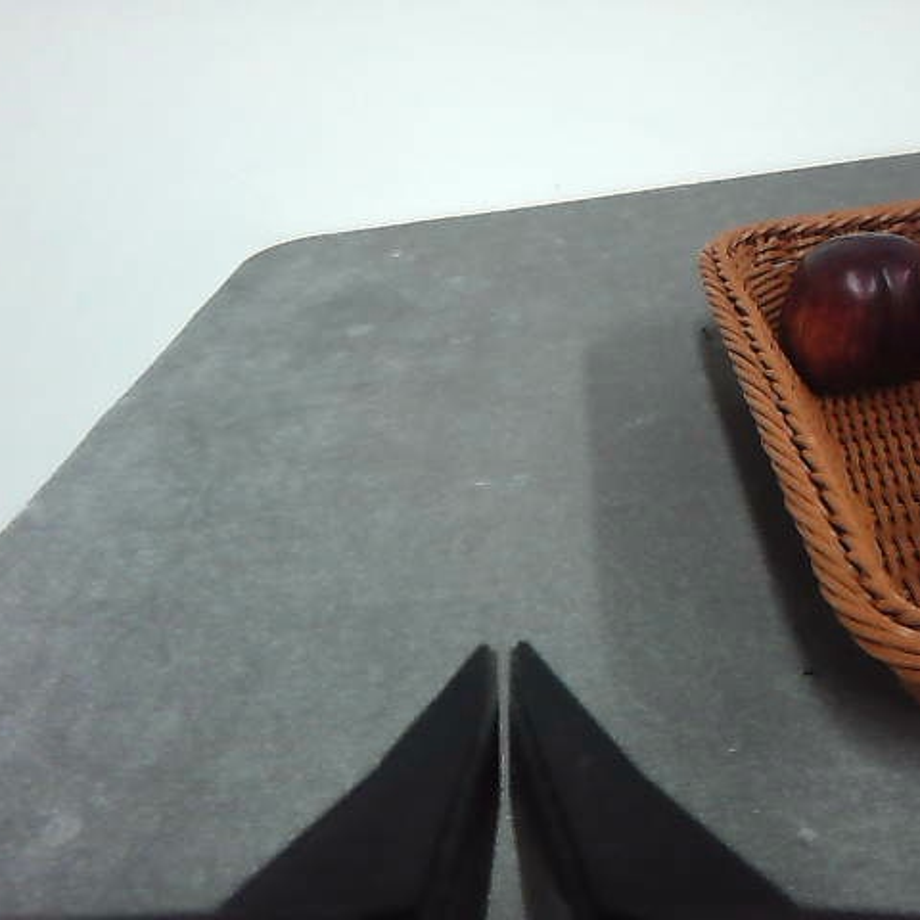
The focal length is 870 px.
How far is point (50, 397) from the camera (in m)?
0.815
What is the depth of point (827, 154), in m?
0.687
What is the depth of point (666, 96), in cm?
66.8
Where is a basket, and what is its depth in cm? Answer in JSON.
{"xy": [909, 489], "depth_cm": 31.3}
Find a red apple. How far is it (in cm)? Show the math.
Pixel: (859, 311)
Edge pixels: (858, 234), (858, 386)
Size in pixels = 386 - 234 = 152 px
True size: about 6.1 cm
Depth = focal length * true size / size in pixels = 870 * 6.1 / 152 = 34.9 cm
